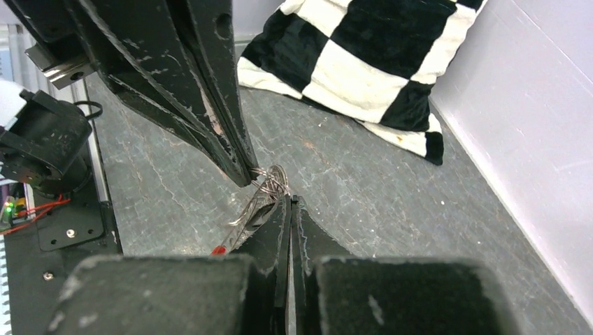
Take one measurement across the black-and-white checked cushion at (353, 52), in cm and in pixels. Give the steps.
True size ~ 34.2 cm
Opposite edges: (264, 28), (438, 76)
Apparent size = sqrt((438 - 264)**2 + (76 - 28)**2) = 180 px
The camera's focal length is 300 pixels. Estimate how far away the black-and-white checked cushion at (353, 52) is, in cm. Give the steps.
Distance from the camera = focal length * true size / apparent size = 300 * 34.2 / 180 = 57.0 cm
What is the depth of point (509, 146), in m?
0.630
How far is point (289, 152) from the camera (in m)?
0.547
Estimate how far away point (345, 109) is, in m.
0.592
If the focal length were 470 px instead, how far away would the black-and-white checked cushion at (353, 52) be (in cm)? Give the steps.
Distance from the camera = focal length * true size / apparent size = 470 * 34.2 / 180 = 89.3 cm
